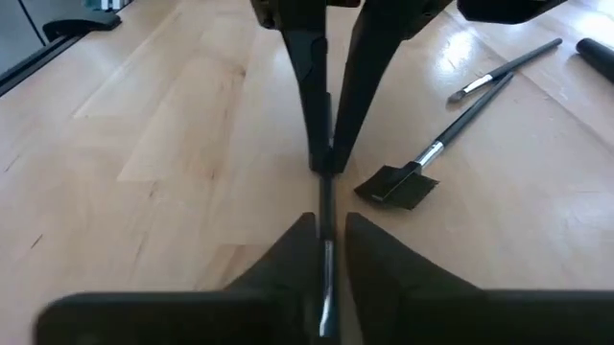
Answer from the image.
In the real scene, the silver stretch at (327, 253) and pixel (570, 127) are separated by 15 cm, point to point.
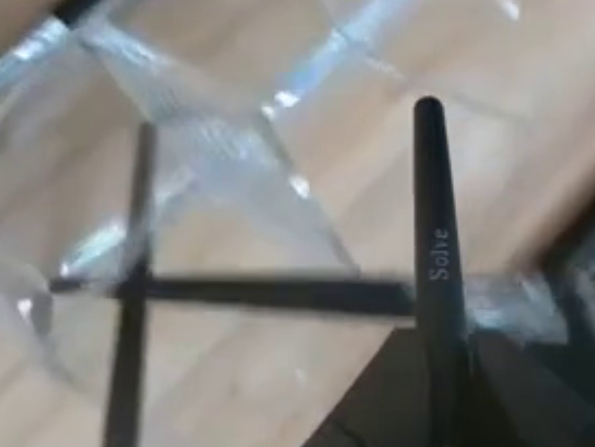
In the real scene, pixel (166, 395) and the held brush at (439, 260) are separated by 17 cm, point to point.
